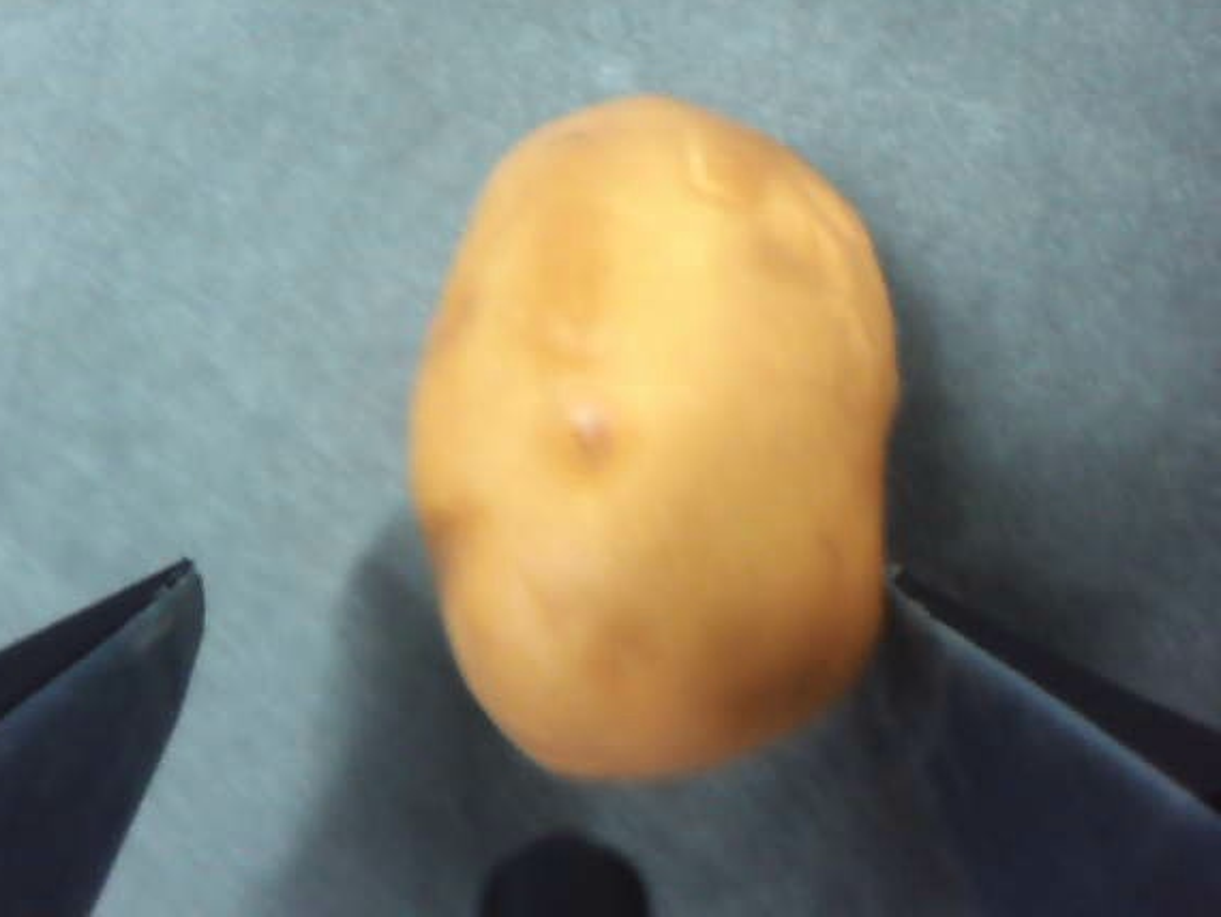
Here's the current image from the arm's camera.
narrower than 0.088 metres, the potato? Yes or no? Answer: yes
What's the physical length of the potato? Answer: 0.084 metres
